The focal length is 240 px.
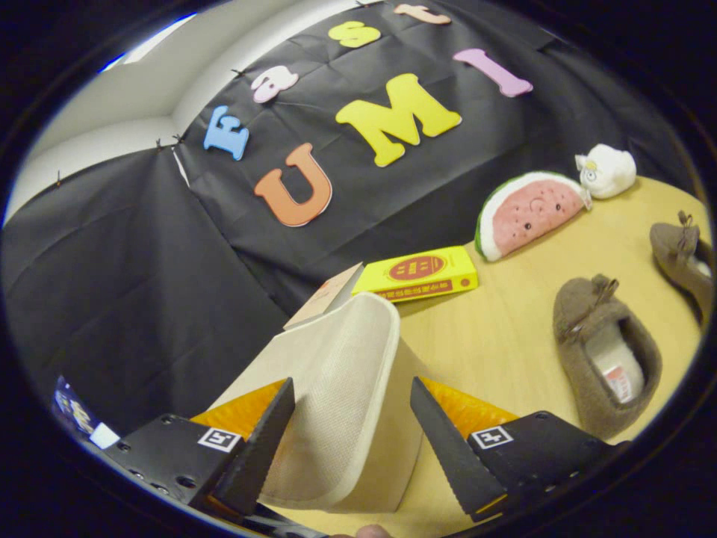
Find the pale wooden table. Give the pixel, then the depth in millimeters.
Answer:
(509, 321), 293 millimeters

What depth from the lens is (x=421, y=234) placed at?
80.9 centimetres

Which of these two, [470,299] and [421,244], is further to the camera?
[421,244]

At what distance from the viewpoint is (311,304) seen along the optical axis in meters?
0.64

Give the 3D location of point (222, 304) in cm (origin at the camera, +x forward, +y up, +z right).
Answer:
(91.7, -17.5, -59.0)

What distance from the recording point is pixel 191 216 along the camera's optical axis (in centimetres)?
94.0

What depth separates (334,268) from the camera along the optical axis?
3.149 ft

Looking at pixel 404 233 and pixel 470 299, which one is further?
pixel 404 233

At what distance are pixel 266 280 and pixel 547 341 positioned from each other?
3.553ft

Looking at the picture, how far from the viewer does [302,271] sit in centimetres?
100.2

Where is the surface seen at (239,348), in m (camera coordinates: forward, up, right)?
(0.888, -0.389, -0.512)

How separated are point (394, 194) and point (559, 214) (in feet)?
1.78

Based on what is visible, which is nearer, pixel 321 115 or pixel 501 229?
pixel 501 229

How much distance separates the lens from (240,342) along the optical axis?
2.957ft

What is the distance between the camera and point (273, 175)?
895 mm

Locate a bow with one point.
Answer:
(605, 289)

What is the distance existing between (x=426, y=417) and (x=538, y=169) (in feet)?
2.97

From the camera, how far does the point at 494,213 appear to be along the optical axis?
438mm

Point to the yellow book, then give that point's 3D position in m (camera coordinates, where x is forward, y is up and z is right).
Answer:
(419, 276), at (0.477, -0.016, 0.123)

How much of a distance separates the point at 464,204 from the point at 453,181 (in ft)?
0.32
